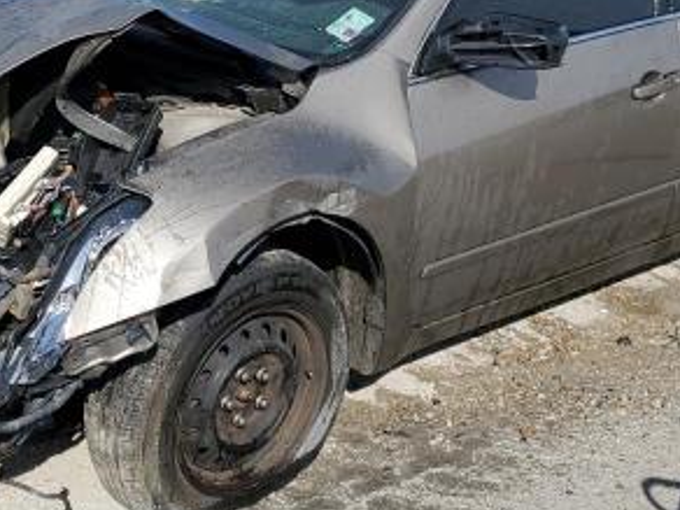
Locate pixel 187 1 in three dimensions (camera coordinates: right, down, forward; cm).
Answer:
(-50, -83, 404)

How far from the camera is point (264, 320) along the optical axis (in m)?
3.45

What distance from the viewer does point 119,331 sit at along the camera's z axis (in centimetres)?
301

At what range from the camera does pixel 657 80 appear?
172 inches

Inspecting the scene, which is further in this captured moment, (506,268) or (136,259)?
(506,268)

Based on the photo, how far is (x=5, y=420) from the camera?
120 inches

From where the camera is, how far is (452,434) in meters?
4.15

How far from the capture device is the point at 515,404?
4.37m

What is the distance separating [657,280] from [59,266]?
128 inches

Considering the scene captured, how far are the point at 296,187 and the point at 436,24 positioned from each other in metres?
0.77

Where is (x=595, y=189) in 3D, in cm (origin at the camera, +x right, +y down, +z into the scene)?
(86, -22, 427)

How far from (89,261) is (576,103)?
1.81m

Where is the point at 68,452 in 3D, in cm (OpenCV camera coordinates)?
(-82, 60, 384)

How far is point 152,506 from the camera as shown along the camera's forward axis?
3.36m

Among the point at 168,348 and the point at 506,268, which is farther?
the point at 506,268

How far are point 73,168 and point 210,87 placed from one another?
0.52m

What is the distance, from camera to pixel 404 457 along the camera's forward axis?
3.99m

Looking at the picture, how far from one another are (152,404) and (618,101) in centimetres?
197

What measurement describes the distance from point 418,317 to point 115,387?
1.05 metres

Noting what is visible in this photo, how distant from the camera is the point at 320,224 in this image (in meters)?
3.50

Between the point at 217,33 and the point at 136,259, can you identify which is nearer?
the point at 136,259
